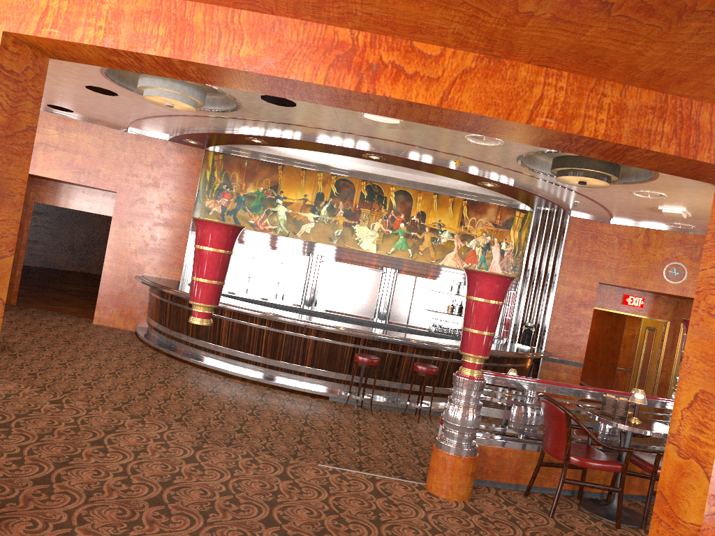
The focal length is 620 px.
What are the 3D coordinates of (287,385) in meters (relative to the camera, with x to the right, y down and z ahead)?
(-0.98, 1.53, 8.67)

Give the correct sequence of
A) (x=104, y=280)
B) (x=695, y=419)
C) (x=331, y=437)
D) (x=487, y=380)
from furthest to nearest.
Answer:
(x=104, y=280)
(x=331, y=437)
(x=487, y=380)
(x=695, y=419)

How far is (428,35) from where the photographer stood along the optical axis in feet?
6.52

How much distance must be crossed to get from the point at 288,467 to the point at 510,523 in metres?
1.56

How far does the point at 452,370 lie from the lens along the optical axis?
30.1ft

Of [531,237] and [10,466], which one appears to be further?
[531,237]

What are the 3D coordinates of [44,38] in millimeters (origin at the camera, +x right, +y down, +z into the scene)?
(-1075, -819, 2125)

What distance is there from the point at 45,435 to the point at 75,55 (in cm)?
283

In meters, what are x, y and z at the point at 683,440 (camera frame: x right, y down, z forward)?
(1.23, 0.62, 2.34)

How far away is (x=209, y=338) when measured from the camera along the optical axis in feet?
30.4

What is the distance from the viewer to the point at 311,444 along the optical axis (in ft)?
21.0

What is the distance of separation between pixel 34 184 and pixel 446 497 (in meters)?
10.5

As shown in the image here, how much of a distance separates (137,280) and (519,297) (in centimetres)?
685

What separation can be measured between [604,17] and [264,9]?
1051 millimetres

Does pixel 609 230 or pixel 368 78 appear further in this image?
pixel 609 230

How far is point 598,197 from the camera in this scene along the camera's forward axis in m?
9.39

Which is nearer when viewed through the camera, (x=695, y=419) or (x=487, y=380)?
(x=695, y=419)

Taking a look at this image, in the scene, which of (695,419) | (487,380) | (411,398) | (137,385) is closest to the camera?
(695,419)

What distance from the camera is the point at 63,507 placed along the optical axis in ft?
10.3

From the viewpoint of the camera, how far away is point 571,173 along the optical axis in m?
7.40

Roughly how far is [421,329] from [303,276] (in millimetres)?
2462

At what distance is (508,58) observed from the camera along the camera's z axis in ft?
6.74

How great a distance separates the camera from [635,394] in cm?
465
